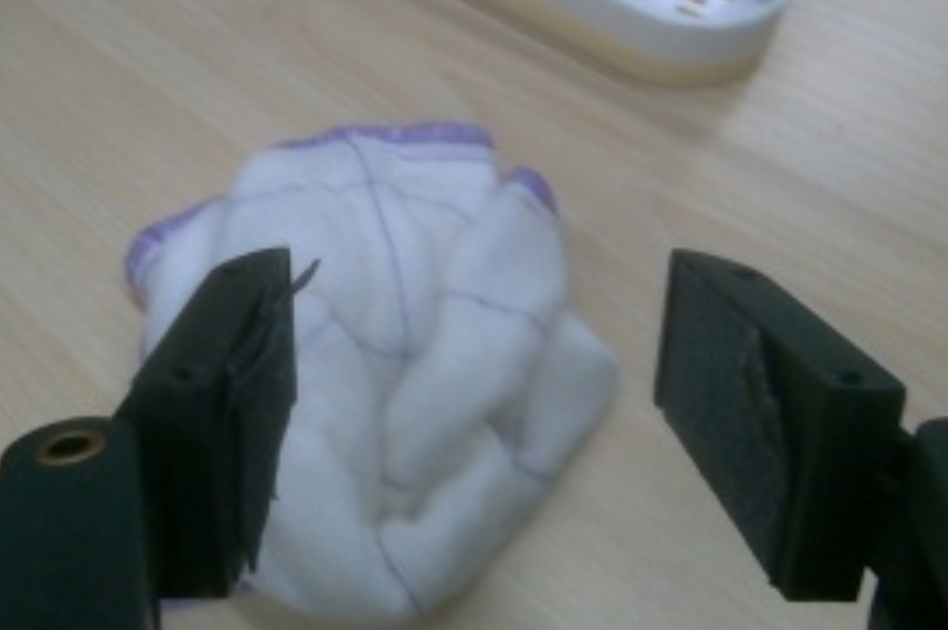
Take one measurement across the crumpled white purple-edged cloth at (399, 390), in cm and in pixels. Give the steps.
True size ≈ 11.6 cm
Edges: (286, 143), (482, 569)
Size in pixels = √((482 - 286)² + (569 - 143)²) = 469 px
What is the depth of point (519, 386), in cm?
16.7
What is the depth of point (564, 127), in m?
0.247
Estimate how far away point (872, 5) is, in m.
0.279
